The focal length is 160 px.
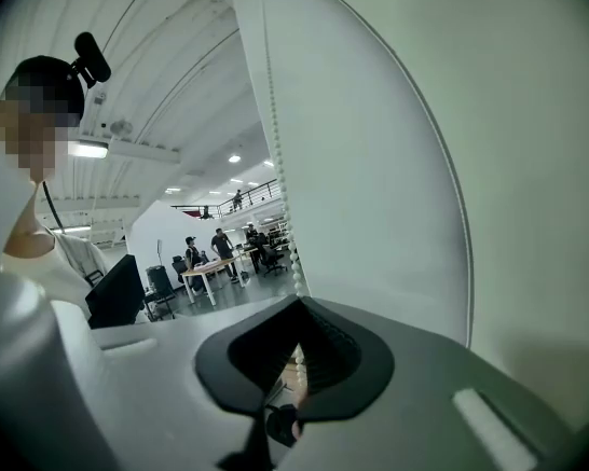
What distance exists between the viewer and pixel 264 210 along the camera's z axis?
15.976ft

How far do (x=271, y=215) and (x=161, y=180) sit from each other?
323.5 centimetres

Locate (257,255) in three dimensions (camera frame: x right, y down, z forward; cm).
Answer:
(-98.3, 54.6, 426.9)

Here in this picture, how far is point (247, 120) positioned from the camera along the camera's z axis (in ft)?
4.848

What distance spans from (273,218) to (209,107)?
12.487ft

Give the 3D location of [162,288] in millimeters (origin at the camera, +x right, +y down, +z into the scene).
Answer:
(-2975, 1240, 3089)

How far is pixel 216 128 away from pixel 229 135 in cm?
19.1

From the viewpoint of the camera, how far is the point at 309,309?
9.1cm

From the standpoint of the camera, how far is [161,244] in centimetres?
342.1

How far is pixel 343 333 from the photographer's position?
2.57 inches

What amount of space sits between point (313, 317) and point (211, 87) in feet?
6.080

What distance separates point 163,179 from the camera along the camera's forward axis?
1.986 m

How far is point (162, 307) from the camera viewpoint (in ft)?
9.474

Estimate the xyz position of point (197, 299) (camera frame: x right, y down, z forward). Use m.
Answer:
(-2.049, 1.376, 3.133)

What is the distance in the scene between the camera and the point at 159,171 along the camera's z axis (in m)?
1.825

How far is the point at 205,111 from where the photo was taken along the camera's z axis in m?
1.321

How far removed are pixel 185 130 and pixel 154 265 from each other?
11.350ft

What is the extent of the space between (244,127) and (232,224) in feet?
11.669
